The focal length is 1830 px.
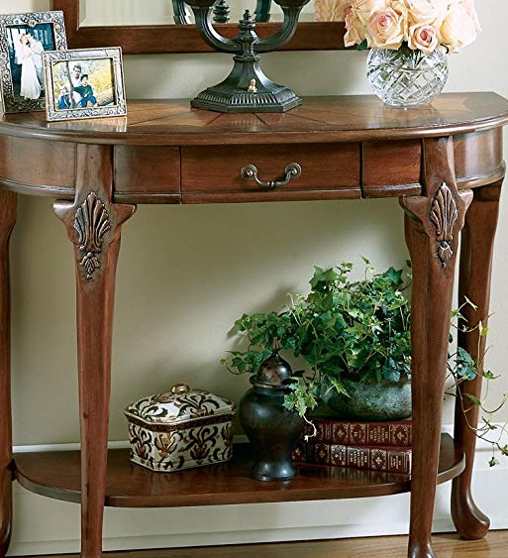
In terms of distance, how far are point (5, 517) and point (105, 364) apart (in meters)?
0.74

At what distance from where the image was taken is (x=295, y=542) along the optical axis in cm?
435

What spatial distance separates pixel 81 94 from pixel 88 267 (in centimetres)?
35

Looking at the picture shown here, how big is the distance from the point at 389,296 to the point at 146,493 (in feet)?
2.27

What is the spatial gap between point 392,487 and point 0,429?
0.87m

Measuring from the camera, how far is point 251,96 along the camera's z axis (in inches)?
144

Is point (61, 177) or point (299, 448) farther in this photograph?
point (299, 448)

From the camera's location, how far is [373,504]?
4.40 metres

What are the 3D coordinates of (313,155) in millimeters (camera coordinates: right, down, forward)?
(110, -230, 3403)

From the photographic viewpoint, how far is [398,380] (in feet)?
13.1

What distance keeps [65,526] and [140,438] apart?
1.24 ft

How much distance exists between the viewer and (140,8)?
3951 millimetres

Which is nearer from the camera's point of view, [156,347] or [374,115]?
[374,115]

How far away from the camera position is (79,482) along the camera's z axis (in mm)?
3911

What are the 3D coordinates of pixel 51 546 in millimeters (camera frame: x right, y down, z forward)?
(-470, 622, 4243)

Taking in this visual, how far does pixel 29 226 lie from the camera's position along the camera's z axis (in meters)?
4.13

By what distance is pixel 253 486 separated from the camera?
12.7 ft

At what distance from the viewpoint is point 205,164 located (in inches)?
133

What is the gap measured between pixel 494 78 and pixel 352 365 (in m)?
0.80

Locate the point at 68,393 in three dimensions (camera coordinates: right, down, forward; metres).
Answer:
(-0.43, 0.27, 4.26)

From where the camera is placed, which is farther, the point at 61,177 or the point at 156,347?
the point at 156,347
